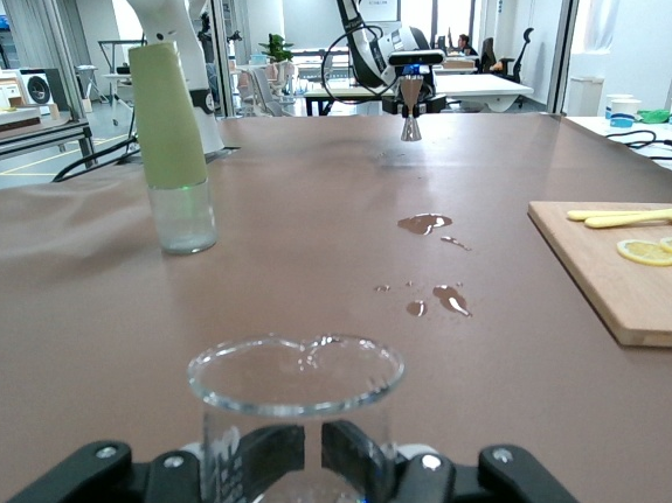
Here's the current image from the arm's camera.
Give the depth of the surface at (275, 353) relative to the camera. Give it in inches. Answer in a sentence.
Looking through the camera, the surface at (275, 353) is about 6.0 in away.
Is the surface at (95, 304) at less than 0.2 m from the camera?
No
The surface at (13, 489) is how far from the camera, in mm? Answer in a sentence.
Measured from the camera, the surface at (13, 489) is 259 mm away.
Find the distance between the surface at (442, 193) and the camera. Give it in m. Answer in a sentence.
The surface at (442, 193) sits 0.748 m from the camera.
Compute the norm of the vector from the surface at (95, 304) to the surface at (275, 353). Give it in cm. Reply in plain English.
Straight-line distance, the surface at (95, 304) to the surface at (275, 353): 37.2 cm.
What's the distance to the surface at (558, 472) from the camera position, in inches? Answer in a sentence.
The estimated depth of the surface at (558, 472) from the camera is 9.9 in.
